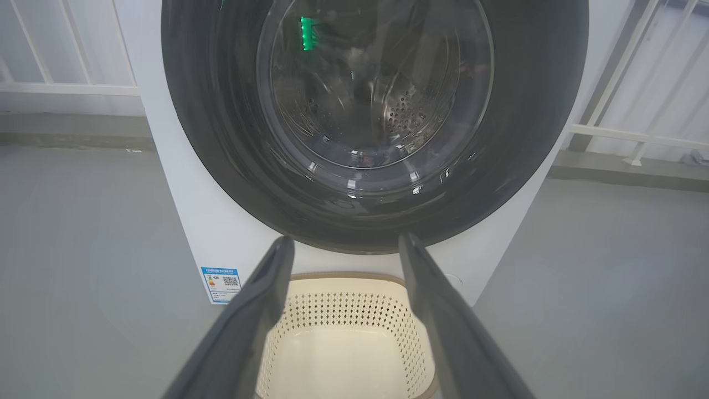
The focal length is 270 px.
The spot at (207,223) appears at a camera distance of 43cm.
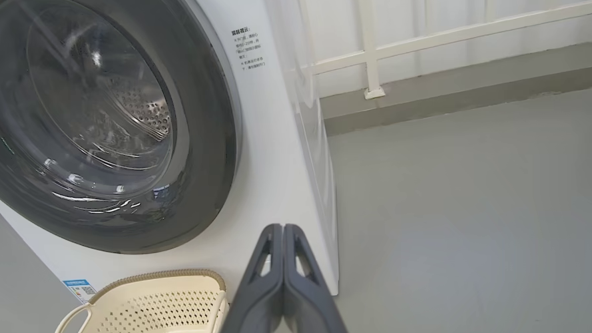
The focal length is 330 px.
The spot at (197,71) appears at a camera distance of 34cm.
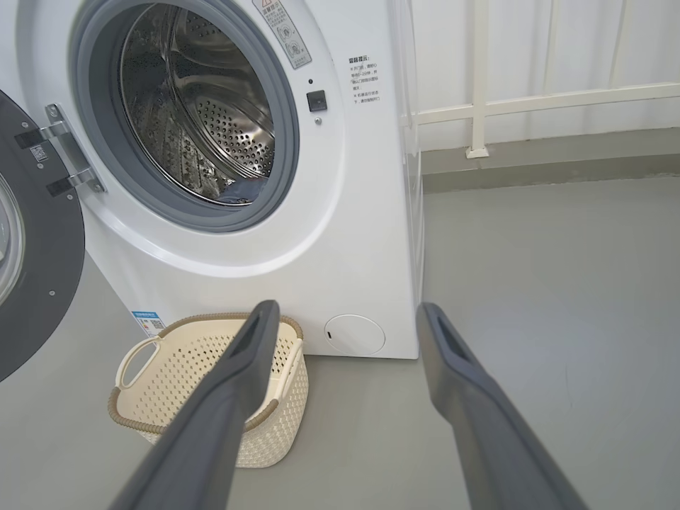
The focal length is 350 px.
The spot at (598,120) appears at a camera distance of 107cm.
